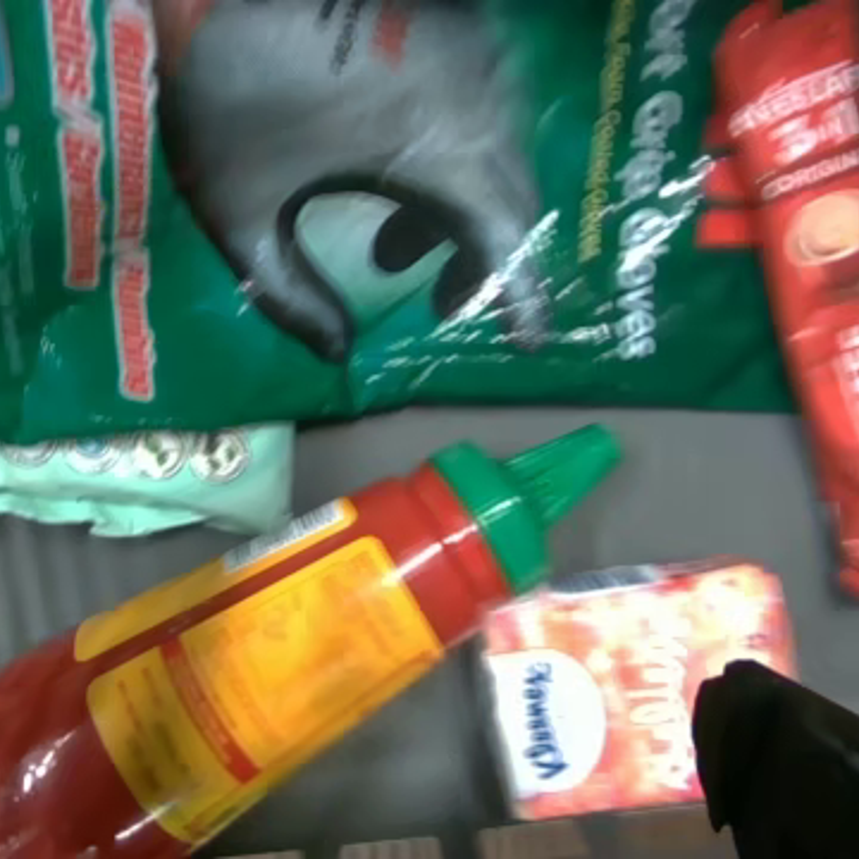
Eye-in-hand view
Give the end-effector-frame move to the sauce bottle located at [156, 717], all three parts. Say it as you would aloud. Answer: left two inches, down two inches, forward two inches
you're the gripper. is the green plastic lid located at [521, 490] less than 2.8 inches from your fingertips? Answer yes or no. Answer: no
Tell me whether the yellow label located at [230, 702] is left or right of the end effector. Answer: left
